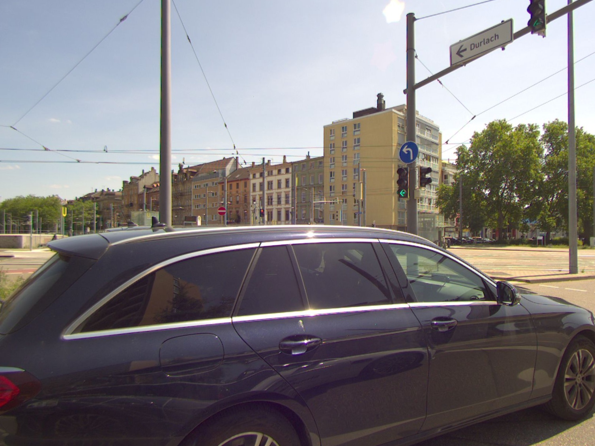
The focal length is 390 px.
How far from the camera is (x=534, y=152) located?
64.4 m

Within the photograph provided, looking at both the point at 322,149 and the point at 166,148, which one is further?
the point at 322,149

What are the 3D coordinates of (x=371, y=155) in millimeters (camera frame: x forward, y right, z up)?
(70409, 13432, 11660)

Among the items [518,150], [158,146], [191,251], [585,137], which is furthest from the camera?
[585,137]

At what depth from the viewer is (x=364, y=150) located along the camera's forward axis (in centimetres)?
7158

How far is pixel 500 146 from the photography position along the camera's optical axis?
59073mm

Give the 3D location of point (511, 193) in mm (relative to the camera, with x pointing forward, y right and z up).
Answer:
(65046, 35882, 4818)

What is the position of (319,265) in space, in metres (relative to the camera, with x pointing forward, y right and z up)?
(3.26, 0.18, -0.34)

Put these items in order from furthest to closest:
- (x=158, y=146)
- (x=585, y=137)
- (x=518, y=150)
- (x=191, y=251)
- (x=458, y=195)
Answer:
(x=585, y=137), (x=458, y=195), (x=518, y=150), (x=158, y=146), (x=191, y=251)

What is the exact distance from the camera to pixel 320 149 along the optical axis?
256ft

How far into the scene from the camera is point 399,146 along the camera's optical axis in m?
10.8

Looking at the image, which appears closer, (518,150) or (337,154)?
(518,150)

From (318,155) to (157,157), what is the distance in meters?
71.8

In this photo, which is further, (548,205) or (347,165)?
(347,165)

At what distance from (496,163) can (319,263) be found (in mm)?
64933

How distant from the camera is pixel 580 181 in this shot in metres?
59.3

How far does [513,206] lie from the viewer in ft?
214

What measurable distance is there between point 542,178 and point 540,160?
19.0 ft

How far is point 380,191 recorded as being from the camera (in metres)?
69.0

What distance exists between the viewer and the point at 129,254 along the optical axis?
5.87ft

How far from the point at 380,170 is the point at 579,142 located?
31.9m

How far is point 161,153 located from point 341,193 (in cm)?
6726

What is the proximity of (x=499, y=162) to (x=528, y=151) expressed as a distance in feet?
13.3
